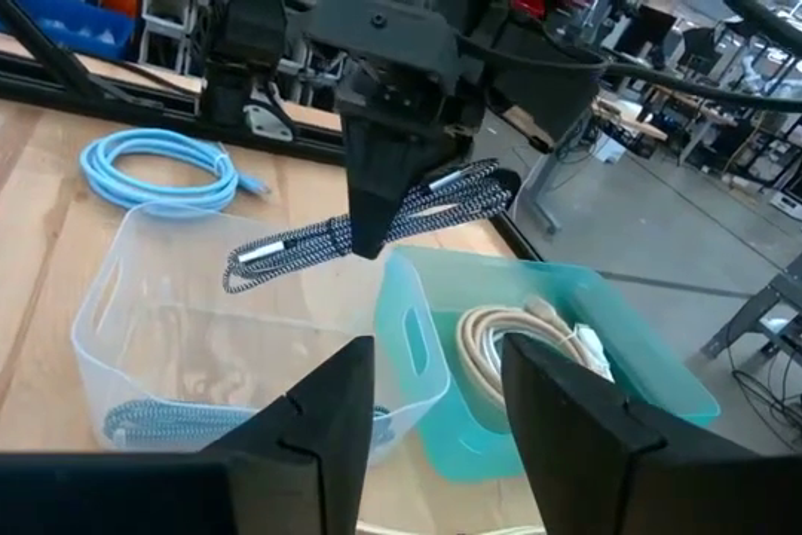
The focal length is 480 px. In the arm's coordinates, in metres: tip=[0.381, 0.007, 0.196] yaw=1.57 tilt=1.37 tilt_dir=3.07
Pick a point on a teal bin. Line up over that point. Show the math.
Teal bin: pixel (468, 281)
Spot straight below the gripper: below the image
Gap right in the image ≈ 0.119 m
Gap up in the image ≈ 0.300 m
Image right, in the arm's axes = (cos(yaw), sin(yaw)) = (cos(1.57), sin(1.57)) = (0.001, 1.000)
Image up, in the arm's axes = (-sin(yaw), cos(yaw)) = (-1.000, 0.001)
Move = gap right * image right + gap up * image up = 0.119 * (0.001, 1.000) + 0.300 * (-1.000, 0.001) = (-0.300, 0.119) m
Goal = tip + move = (0.381, 0.007) + (-0.300, 0.119) = (0.081, 0.126) m
Length of the move = sqrt((-0.300)^2 + 0.119^2) = 0.323 m
Lined up before moving (within 0.02 m)? 0.323 >= 0.02, so no
